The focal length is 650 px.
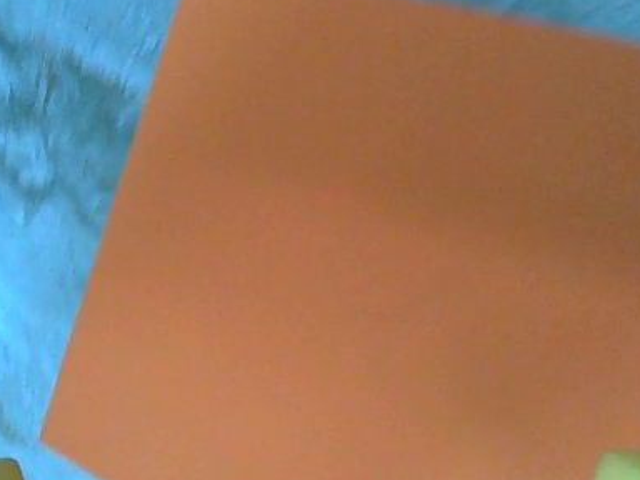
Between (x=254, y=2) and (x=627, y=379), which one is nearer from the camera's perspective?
(x=627, y=379)

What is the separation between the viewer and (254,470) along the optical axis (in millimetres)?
216

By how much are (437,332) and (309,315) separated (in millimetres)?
42

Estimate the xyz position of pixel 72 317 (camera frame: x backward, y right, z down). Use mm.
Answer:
(-249, -96, 30)

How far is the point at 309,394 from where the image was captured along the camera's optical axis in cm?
21.1

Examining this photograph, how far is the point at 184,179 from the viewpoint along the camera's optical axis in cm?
23.4

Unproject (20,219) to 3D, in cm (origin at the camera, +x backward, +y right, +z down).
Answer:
(-26.1, -12.2, -0.9)

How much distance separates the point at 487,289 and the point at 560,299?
0.067ft

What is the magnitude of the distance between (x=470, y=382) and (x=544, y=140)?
7.4cm

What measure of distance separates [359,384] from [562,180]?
0.283 feet

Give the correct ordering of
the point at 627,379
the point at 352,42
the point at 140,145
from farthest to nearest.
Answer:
the point at 140,145 → the point at 352,42 → the point at 627,379

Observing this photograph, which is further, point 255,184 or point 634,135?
point 255,184

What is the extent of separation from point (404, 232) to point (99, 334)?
12.3cm

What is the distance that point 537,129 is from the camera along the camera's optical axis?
19.1 centimetres

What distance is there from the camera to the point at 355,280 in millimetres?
208

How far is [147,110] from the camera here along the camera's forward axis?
0.793 ft

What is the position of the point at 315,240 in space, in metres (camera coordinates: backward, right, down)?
(-0.214, -0.002, 0.000)

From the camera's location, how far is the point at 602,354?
181mm

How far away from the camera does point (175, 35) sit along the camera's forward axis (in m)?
0.239

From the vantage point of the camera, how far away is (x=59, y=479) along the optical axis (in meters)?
0.246

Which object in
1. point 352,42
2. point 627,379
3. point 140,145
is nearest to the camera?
point 627,379

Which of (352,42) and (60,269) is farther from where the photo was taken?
(60,269)

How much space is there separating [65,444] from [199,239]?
97 millimetres
